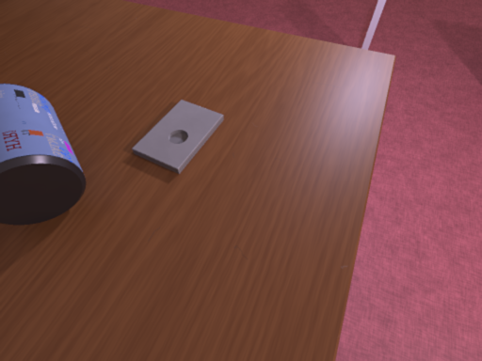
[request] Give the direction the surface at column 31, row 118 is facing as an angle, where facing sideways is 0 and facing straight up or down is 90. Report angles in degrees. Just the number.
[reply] 50
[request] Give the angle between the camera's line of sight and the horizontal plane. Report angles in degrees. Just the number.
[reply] 54
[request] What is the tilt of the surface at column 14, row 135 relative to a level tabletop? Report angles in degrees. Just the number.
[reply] 18
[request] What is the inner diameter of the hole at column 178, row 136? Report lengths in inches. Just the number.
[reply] 0.8
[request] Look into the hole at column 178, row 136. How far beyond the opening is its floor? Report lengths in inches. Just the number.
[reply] 0.2
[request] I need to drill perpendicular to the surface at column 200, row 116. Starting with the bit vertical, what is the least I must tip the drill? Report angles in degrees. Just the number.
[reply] 0
